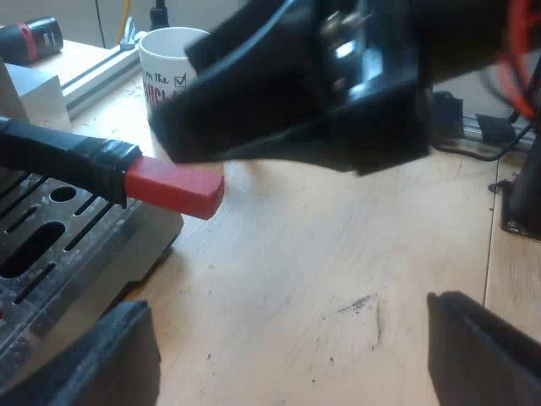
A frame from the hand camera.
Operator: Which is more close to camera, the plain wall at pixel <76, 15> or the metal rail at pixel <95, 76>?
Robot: metal rail
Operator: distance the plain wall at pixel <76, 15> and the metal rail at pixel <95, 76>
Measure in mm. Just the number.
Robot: 462
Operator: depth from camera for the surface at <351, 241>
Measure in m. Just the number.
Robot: 0.450
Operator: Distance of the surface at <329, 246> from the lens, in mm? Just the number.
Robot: 443
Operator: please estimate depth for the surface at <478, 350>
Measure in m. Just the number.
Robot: 0.094
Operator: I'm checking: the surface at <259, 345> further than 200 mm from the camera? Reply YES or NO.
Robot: YES
